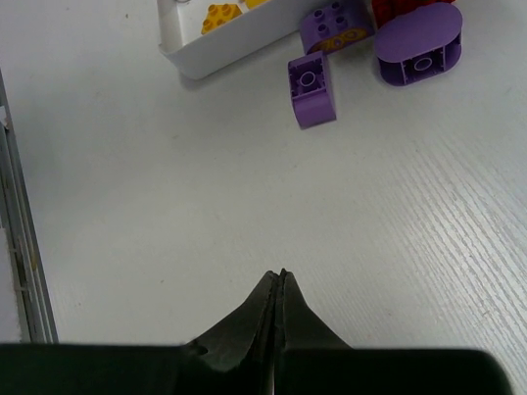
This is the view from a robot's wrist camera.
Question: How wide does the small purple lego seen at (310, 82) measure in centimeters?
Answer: 3.4 centimetres

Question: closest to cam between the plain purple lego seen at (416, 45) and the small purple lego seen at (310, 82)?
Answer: The plain purple lego

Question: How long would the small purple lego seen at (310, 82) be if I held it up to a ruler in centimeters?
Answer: 5.7 centimetres

